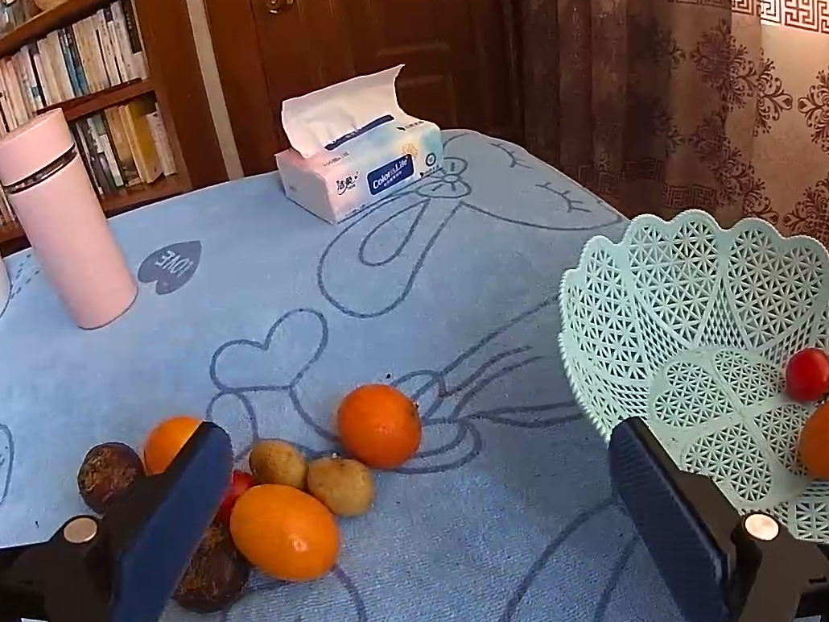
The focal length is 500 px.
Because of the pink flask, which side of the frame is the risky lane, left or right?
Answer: Left.
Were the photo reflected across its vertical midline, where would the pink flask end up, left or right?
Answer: Right.
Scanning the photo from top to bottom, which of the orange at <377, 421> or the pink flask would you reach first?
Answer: The pink flask.
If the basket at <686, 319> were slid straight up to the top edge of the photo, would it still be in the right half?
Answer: Yes.
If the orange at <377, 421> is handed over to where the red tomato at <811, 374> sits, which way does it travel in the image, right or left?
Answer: Right.
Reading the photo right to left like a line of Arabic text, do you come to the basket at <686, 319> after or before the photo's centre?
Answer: Before.
